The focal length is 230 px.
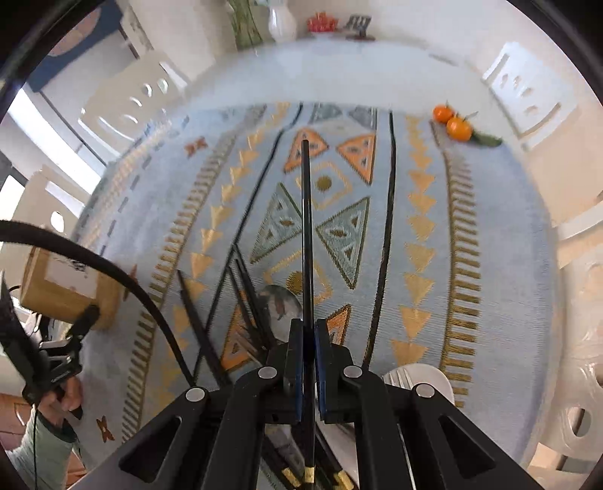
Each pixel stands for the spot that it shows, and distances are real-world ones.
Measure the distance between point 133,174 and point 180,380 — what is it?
1.096ft

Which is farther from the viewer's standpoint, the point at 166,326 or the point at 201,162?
the point at 201,162

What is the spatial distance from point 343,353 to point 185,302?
0.534ft

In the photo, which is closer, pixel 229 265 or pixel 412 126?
pixel 229 265

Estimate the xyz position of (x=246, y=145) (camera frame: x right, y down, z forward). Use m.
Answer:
(-0.070, -0.152, 0.254)

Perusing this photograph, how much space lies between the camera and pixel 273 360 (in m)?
0.089

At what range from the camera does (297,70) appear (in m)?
0.357

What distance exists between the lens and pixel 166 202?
0.247m

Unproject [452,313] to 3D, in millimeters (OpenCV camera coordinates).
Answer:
(119, 36, 156)

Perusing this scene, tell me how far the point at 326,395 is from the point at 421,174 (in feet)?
0.720

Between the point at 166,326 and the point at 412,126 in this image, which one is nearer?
the point at 166,326

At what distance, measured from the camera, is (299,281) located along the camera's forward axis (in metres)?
0.188

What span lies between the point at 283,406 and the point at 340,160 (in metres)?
0.226

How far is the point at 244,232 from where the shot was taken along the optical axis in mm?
211

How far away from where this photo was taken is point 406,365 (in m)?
0.138

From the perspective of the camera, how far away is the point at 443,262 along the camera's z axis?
0.170 meters

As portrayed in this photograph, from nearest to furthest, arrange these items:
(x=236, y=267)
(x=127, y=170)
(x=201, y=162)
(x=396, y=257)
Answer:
(x=396, y=257), (x=236, y=267), (x=201, y=162), (x=127, y=170)

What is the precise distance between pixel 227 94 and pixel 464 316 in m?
0.527

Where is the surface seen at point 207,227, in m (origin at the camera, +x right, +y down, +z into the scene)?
(-0.098, -0.041, 0.221)

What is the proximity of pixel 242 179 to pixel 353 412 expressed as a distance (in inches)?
9.36

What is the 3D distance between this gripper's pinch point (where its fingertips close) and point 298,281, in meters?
0.064

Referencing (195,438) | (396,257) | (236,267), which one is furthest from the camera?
(236,267)

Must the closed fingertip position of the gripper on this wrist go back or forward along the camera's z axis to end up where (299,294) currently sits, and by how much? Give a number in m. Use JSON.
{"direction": "forward", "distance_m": 0.054}

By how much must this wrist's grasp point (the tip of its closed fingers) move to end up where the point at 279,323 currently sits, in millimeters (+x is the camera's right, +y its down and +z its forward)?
(-20, 7, 49)

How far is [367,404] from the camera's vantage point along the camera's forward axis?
0.061 metres

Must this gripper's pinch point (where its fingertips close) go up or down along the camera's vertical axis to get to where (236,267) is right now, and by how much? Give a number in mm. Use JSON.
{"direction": "up", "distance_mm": 37}

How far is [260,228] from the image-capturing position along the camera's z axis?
0.210m
